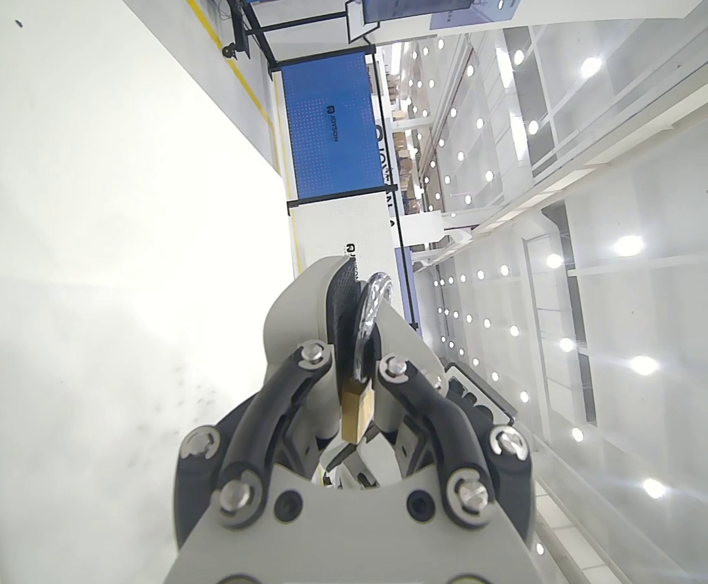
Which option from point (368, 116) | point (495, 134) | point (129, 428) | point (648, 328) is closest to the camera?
point (129, 428)

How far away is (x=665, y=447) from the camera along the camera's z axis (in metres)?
3.595

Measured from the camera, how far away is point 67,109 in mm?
190

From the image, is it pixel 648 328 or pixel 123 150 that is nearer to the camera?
pixel 123 150

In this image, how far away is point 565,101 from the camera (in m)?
4.018

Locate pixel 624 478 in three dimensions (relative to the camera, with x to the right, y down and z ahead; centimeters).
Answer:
(385.8, 266.5, 411.1)

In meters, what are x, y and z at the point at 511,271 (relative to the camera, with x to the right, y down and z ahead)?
(2.947, -0.381, 5.754)

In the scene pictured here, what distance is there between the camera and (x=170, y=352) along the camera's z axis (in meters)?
0.275

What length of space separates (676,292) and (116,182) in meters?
5.121

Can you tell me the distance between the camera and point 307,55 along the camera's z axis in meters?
3.130

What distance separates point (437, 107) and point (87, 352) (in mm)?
7003

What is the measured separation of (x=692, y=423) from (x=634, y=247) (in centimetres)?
223.5

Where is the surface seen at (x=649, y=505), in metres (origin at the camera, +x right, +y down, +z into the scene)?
(3.986, 2.890, 3.772)

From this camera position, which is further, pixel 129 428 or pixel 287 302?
pixel 129 428

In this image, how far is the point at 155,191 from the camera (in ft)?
0.897

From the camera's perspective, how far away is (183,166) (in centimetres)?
31.9

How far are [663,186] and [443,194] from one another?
374.0 cm

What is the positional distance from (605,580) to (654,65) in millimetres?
6836

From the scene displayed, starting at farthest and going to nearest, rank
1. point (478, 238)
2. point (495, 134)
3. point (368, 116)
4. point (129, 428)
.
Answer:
point (478, 238)
point (495, 134)
point (368, 116)
point (129, 428)

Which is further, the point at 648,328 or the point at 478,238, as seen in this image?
the point at 478,238

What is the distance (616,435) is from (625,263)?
2.464 meters

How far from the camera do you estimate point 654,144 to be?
11.383 feet

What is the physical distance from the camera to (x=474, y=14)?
2.735m
